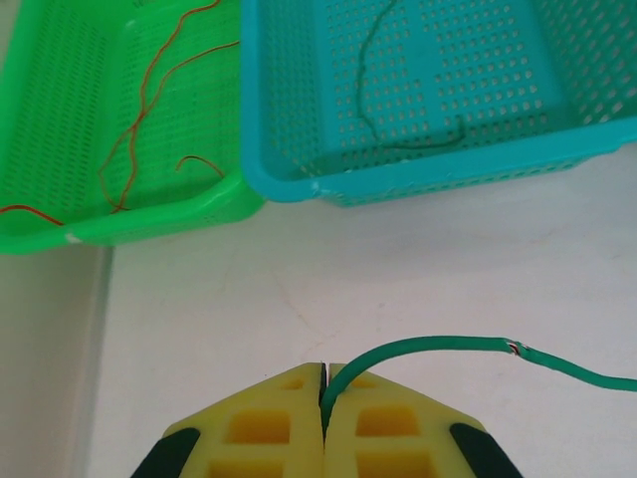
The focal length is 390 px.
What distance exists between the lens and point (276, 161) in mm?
255

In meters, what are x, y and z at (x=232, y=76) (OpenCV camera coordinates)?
(-0.092, -0.172, 0.412)

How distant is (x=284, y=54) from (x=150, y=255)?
0.219 metres

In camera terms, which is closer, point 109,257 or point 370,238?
point 370,238

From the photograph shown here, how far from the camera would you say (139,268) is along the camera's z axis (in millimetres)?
372

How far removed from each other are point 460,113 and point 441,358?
0.198m

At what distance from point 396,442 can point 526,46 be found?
36.9 centimetres

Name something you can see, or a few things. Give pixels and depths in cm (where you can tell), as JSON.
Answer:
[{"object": "green basket", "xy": [60, 119], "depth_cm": 39.4}, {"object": "green cable", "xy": [448, 348]}]

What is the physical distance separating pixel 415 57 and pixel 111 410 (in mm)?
411

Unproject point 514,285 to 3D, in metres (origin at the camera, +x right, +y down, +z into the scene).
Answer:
(0.139, 0.033, 0.277)

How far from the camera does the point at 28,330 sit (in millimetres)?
345

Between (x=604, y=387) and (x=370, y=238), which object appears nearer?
(x=604, y=387)

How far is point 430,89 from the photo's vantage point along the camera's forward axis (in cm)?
34.0

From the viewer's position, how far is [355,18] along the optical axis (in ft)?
1.275

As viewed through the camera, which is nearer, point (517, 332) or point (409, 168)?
point (409, 168)

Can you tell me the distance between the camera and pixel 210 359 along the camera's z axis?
12.73 inches

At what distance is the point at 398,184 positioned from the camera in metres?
0.211

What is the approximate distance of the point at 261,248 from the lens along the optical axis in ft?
1.124
